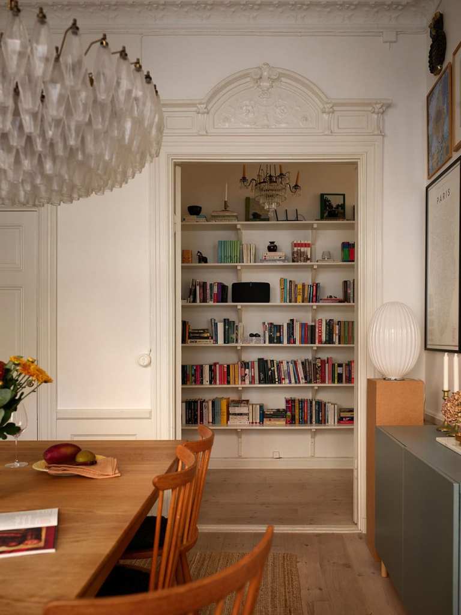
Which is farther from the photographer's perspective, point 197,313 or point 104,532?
point 197,313

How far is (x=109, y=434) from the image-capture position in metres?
3.37

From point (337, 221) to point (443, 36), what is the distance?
2118 mm

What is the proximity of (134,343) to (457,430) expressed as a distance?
75.4 inches

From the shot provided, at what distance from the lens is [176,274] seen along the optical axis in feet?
11.4

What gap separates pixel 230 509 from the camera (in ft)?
12.6

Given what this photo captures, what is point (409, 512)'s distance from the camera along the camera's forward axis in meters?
2.21

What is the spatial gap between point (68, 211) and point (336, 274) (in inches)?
108

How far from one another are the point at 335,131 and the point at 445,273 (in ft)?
3.75

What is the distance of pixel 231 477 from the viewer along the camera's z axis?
15.6 ft

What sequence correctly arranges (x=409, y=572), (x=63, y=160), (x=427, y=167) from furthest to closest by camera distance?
(x=427, y=167)
(x=409, y=572)
(x=63, y=160)

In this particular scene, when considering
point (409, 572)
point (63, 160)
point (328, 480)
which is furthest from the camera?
point (328, 480)

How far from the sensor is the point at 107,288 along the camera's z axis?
3391mm

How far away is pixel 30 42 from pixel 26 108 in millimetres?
172

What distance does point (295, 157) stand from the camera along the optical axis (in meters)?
3.38

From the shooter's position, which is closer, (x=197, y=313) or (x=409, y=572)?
(x=409, y=572)

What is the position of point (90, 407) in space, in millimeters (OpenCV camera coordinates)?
(-877, 625, 3381)

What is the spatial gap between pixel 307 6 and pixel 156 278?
1894 mm

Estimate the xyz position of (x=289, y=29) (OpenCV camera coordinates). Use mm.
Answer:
(367, -1728, 3355)

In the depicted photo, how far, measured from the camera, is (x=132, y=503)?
1664 mm

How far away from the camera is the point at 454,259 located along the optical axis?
2.78 meters

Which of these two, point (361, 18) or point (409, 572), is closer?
point (409, 572)

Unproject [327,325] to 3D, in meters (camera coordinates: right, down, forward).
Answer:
(0.91, 0.17, 5.07)
